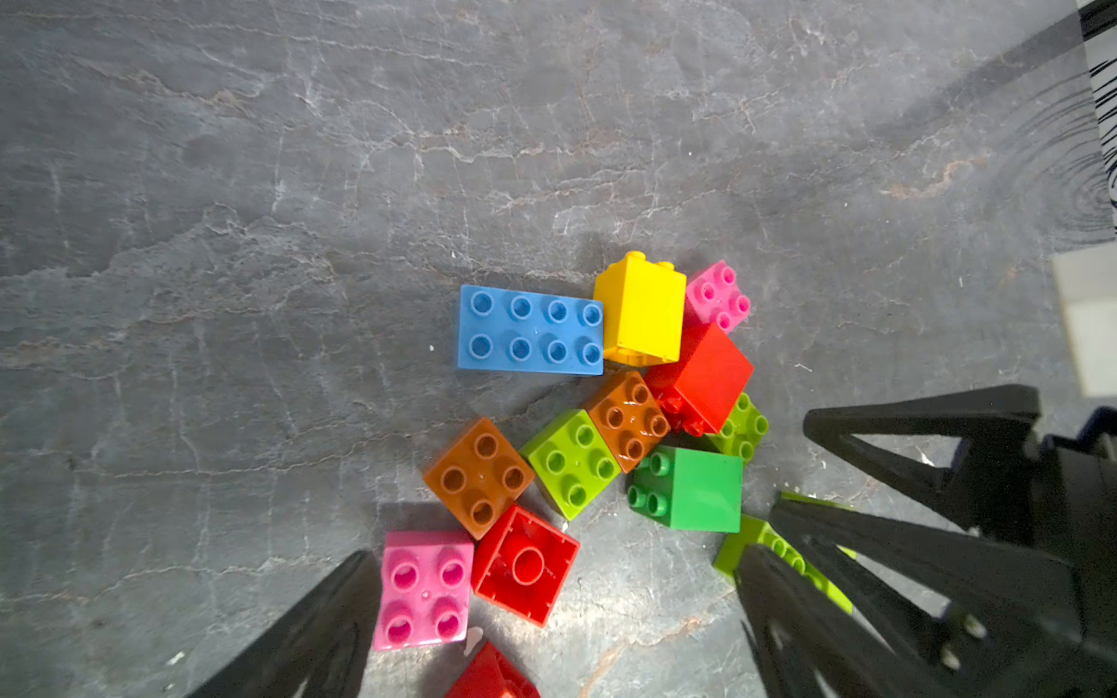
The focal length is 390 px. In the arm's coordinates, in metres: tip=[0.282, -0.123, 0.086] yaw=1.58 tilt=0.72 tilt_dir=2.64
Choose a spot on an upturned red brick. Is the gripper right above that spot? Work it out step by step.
Upturned red brick: pixel (525, 565)
Spot straight below the gripper: (494, 514)
Gap right in the image ≈ 0.013 m
Gap up in the image ≈ -0.019 m
Image right, in the arm's axes = (cos(yaw), sin(yaw)) = (cos(1.58), sin(1.58)) = (-0.009, 1.000)
Image up, in the arm's axes = (-sin(yaw), cos(yaw)) = (-1.000, -0.009)
Move = gap right × image right + gap up × image up = 0.013 × (-0.009, 1.000) + (-0.019) × (-1.000, -0.009) = (0.019, 0.013) m
Target = tip + move = (0.282, -0.123) + (0.019, 0.013) = (0.301, -0.110) m
Length of the move = √(0.019² + 0.013²) = 0.023 m
Lined up (within 0.02 m)? 0.023 ≥ 0.02, so no
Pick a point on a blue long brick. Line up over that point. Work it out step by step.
Blue long brick: pixel (530, 329)
Spot straight below the gripper: (494, 514)
Gap right in the image ≈ 0.014 m
Gap up in the image ≈ 0.068 m
Image right, in the arm's axes = (cos(yaw), sin(yaw)) = (cos(1.58), sin(1.58)) = (-0.009, 1.000)
Image up, in the arm's axes = (-sin(yaw), cos(yaw)) = (-1.000, -0.009)
Move = gap right × image right + gap up × image up = 0.014 × (-0.009, 1.000) + 0.068 × (-1.000, -0.009) = (-0.068, 0.013) m
Target = tip + move = (0.282, -0.123) + (-0.068, 0.013) = (0.214, -0.110) m
Length of the move = √((-0.068)² + 0.013²) = 0.069 m
Lined up to begin with (within 0.02 m)? 0.069 ≥ 0.02, so no
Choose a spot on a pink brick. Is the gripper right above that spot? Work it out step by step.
Pink brick: pixel (423, 589)
Spot straight below the gripper: (494, 514)
Gap right in the image ≈ -0.025 m
Gap up in the image ≈ -0.022 m
Image right, in the arm's axes = (cos(yaw), sin(yaw)) = (cos(1.58), sin(1.58)) = (-0.009, 1.000)
Image up, in the arm's axes = (-sin(yaw), cos(yaw)) = (-1.000, -0.009)
Move = gap right × image right + gap up × image up = -0.025 × (-0.009, 1.000) + (-0.022) × (-1.000, -0.009) = (0.022, -0.025) m
Target = tip + move = (0.282, -0.123) + (0.022, -0.025) = (0.304, -0.148) m
Length of the move = √(0.022² + (-0.025)²) = 0.033 m
Lined up (within 0.02 m)? 0.033 ≥ 0.02, so no
